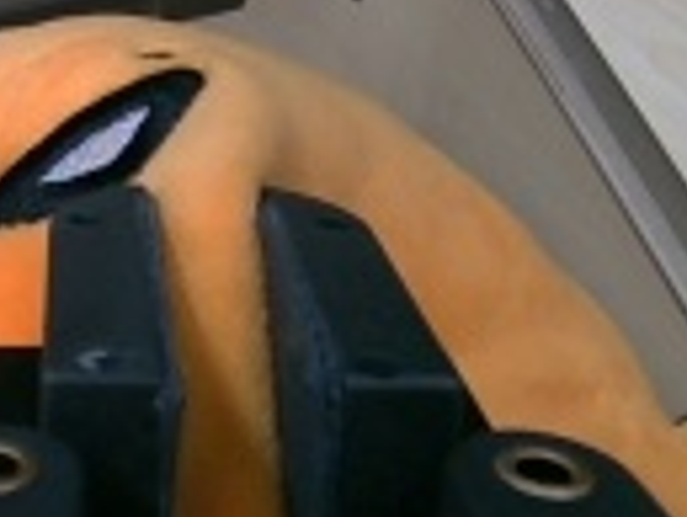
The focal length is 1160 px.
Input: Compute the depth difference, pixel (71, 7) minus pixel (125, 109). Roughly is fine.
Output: 0.08 m
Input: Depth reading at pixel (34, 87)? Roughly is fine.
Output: 0.12 m
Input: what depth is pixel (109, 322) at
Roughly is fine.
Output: 0.08 m
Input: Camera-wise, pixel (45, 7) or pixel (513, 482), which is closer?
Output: pixel (513, 482)
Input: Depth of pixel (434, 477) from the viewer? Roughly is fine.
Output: 0.08 m
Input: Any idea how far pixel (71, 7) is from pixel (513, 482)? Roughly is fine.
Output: 0.15 m
